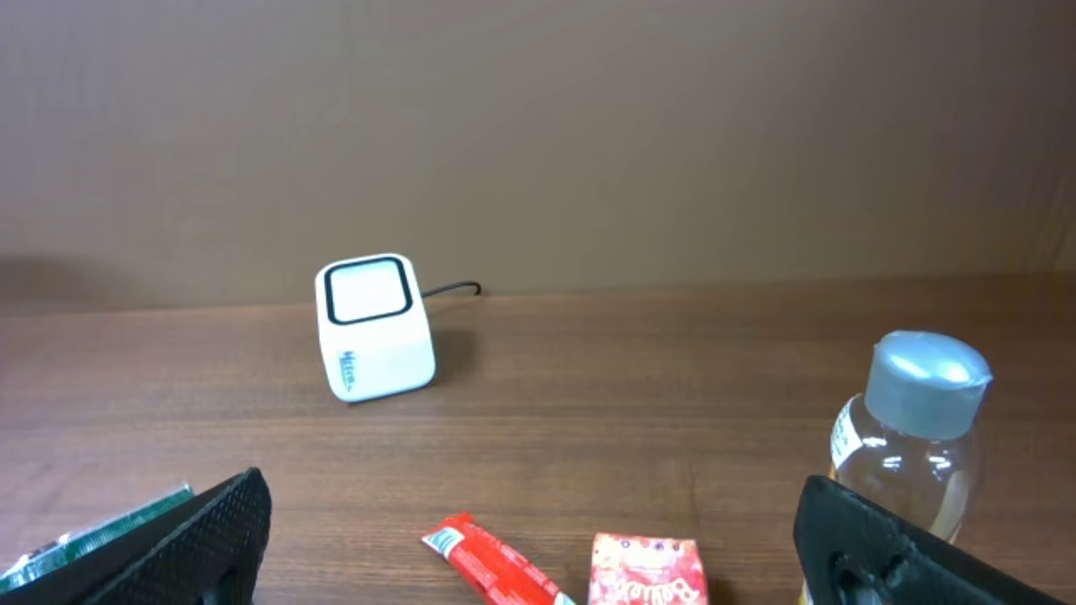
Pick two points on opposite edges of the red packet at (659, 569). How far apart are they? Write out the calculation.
Real size ≈ 5.3 cm
Edge pixels: (592, 569), (701, 569)
Apparent size = 701 - 592 = 109 px
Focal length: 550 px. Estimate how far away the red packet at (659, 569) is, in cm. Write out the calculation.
Depth = focal length * real size / apparent size = 550 * 5.3 / 109 = 26.7 cm
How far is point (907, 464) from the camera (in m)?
0.184
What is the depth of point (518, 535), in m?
0.323
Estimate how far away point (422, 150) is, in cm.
58.3
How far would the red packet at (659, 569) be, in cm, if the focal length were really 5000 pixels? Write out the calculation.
Depth = focal length * real size / apparent size = 5000 * 5.3 / 109 = 243.1 cm
